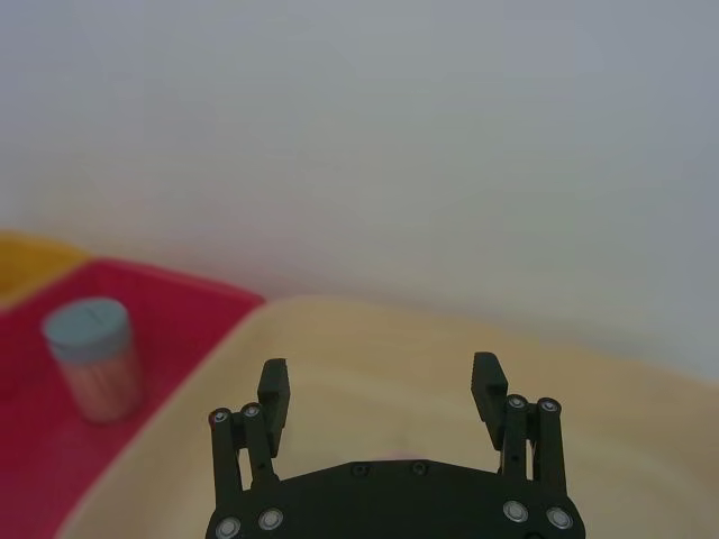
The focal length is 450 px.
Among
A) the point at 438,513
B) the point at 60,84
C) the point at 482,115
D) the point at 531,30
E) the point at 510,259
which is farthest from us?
the point at 60,84

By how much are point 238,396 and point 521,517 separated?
25.7cm

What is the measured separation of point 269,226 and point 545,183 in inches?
9.51

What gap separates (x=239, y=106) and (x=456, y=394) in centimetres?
30.0

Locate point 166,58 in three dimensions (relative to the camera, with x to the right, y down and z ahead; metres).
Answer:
(-0.162, -0.176, 0.368)

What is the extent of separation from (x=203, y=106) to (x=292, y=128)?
0.083m

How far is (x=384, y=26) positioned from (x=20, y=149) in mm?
410

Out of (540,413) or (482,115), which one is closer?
(540,413)

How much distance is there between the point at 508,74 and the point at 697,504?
1.065 feet

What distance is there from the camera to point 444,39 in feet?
0.989

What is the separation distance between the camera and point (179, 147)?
1.331ft

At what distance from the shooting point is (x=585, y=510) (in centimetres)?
29.7

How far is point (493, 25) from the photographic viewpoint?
0.289 meters

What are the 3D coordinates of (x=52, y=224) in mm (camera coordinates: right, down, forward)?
(-353, -51, 503)

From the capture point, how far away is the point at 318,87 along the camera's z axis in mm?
342

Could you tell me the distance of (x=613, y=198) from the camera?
1.039ft

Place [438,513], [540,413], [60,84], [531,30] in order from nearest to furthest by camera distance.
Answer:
[438,513] < [540,413] < [531,30] < [60,84]

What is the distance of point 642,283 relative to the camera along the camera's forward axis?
339mm

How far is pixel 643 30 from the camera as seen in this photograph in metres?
0.267

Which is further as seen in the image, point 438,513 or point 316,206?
point 316,206

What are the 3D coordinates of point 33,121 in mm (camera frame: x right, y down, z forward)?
(-329, -148, 442)

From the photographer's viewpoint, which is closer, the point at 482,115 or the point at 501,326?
the point at 482,115

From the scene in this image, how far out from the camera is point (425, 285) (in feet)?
1.304
